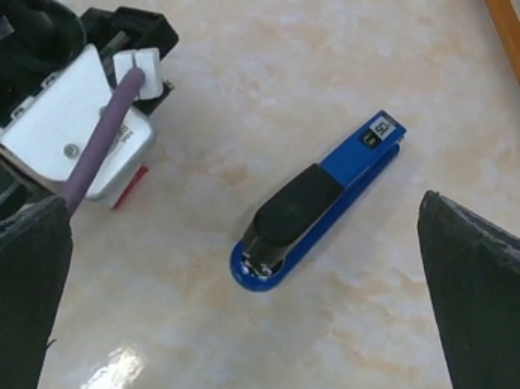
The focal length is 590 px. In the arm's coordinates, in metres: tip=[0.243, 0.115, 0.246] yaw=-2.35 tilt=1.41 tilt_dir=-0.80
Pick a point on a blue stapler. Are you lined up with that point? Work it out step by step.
Blue stapler: pixel (317, 202)
Spot straight below the gripper: (209, 365)
Gap right in the image ≈ 0.058 m
Gap up in the image ≈ 0.081 m
Image right, in the arm's axes = (cos(yaw), sin(yaw)) = (cos(-2.35), sin(-2.35)) = (-0.703, -0.711)
Image up, in the arm's axes = (-sin(yaw), cos(yaw)) = (0.711, -0.703)
Move = gap right * image right + gap up * image up = 0.058 * (-0.703, -0.711) + 0.081 * (0.711, -0.703) = (0.017, -0.098) m
Goal = tip + move = (0.243, 0.115) + (0.017, -0.098) = (0.260, 0.017) m
Length of the move = sqrt(0.017^2 + (-0.098)^2) = 0.099 m
Lined up (within 0.02 m)? 0.099 >= 0.02, so no
